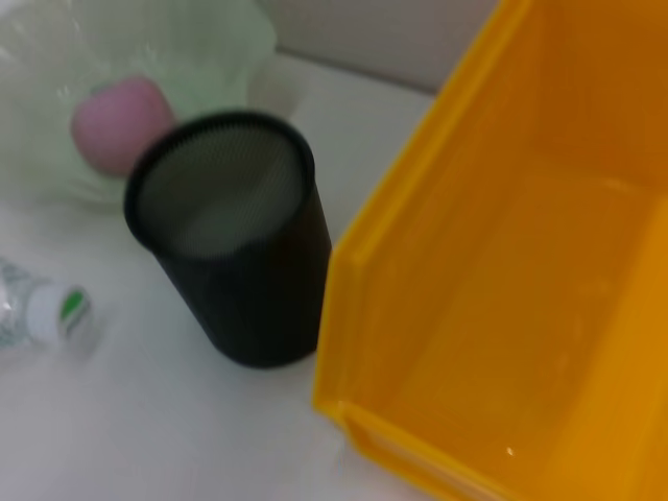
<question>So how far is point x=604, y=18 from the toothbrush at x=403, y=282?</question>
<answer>No toothbrush in this image.</answer>
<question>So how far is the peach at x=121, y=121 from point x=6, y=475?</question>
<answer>0.207 m.</answer>
